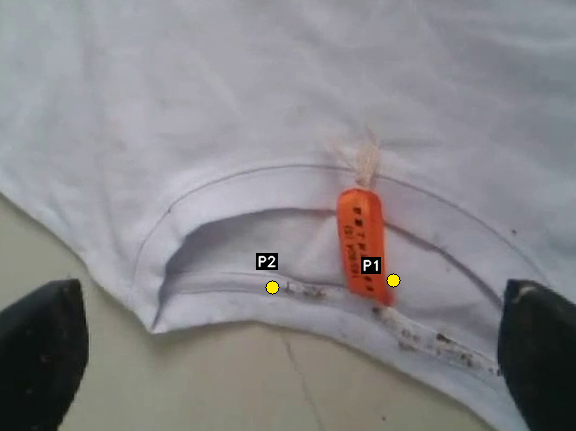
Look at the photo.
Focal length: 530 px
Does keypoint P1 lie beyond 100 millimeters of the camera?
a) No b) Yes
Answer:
b
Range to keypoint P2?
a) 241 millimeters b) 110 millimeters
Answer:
a
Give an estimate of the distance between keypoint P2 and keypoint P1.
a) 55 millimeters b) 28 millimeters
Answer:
a
